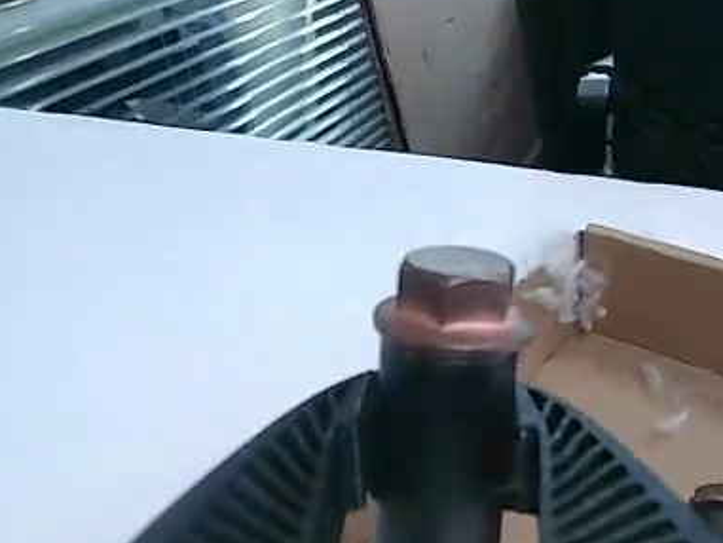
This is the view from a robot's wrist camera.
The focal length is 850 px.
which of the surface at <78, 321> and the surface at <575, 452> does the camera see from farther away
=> the surface at <78, 321>
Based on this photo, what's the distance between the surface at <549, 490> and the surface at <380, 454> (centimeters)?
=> 2.5 cm
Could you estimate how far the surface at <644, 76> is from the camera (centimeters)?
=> 57.5 cm
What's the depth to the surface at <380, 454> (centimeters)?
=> 11.4 cm
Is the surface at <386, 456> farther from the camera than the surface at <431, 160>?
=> no
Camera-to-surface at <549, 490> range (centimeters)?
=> 9.8 cm
